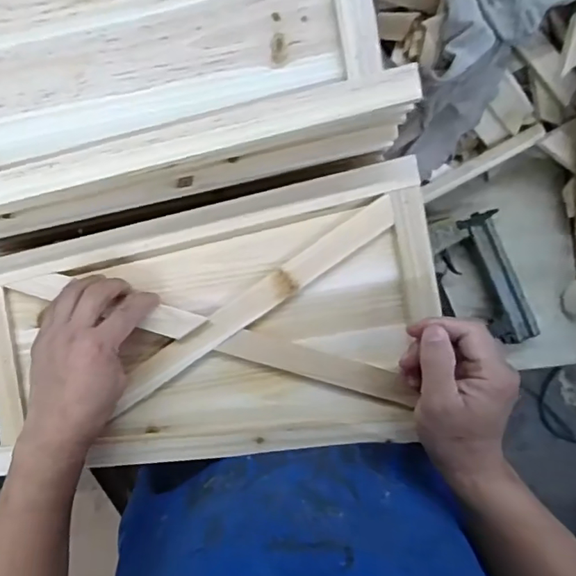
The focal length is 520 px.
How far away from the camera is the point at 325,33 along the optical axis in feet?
1.488

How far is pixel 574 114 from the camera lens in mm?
753

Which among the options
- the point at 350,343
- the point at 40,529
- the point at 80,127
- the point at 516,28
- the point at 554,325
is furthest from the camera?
the point at 554,325

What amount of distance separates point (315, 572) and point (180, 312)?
0.256 metres

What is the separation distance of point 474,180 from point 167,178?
0.455 m

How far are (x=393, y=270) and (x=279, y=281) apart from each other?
0.102 metres

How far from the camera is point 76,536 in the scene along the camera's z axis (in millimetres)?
896

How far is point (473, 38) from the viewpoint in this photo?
640 millimetres

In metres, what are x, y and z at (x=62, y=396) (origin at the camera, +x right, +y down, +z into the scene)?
(-0.185, 0.089, 0.393)

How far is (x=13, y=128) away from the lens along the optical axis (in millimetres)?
423

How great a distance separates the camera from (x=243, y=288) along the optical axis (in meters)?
0.493

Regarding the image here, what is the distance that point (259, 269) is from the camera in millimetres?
499

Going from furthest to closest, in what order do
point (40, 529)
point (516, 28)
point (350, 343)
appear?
point (516, 28) → point (350, 343) → point (40, 529)

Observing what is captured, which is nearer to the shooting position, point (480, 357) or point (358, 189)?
point (480, 357)

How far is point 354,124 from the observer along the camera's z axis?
1.553 ft

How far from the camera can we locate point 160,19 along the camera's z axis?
1.452 ft

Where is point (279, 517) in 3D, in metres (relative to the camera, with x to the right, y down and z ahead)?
(-0.008, 0.160, 0.355)

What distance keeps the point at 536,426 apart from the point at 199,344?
119.3 cm

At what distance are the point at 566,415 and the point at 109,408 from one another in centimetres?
132.5

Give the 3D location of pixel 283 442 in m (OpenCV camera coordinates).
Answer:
(-0.008, 0.145, 0.484)

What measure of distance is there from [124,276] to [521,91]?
53.2cm

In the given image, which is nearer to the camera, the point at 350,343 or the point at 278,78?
the point at 278,78
